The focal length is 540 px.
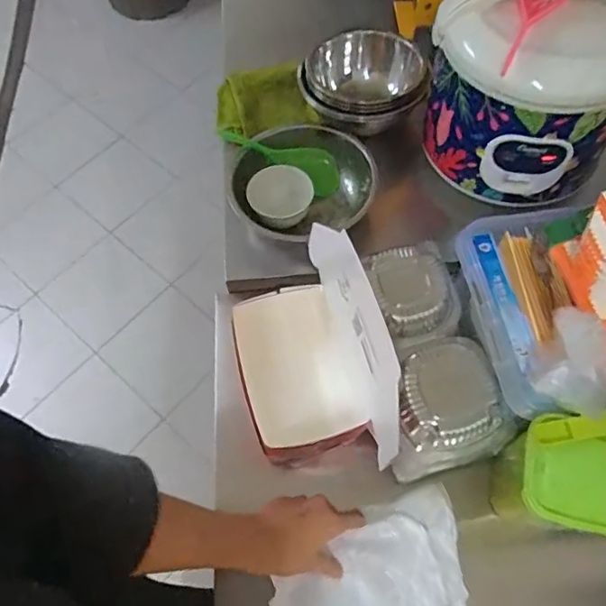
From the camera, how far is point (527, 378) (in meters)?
0.527

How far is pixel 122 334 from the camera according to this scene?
1625 millimetres

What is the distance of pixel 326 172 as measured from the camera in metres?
0.791

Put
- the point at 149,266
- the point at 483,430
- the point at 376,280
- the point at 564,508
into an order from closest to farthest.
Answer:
the point at 564,508 → the point at 483,430 → the point at 376,280 → the point at 149,266

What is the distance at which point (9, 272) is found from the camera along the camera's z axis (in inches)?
67.96

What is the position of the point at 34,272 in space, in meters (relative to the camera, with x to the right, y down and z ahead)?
(-0.858, -0.097, 1.731)

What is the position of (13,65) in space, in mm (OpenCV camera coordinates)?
(-1132, -931, 2119)

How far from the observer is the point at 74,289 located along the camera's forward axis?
1.689m

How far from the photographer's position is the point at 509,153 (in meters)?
0.666

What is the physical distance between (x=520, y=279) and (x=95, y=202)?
1627mm

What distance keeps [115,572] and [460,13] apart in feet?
2.223

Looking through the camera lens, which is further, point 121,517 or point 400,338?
point 400,338

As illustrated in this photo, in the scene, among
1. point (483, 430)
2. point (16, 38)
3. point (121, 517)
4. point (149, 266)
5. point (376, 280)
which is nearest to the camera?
point (121, 517)

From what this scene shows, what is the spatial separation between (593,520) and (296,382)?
1.093ft

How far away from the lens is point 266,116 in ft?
2.722

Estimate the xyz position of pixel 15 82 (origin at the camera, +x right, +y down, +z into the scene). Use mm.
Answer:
(-1144, -878, 2156)

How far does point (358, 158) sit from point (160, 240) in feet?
3.752

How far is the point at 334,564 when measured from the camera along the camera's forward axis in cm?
58.8

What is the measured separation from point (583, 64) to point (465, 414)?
0.427 meters

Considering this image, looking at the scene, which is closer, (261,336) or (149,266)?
(261,336)

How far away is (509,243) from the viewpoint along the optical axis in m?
0.602

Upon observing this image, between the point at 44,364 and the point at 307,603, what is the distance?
4.070ft

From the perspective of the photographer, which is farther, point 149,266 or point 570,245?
point 149,266
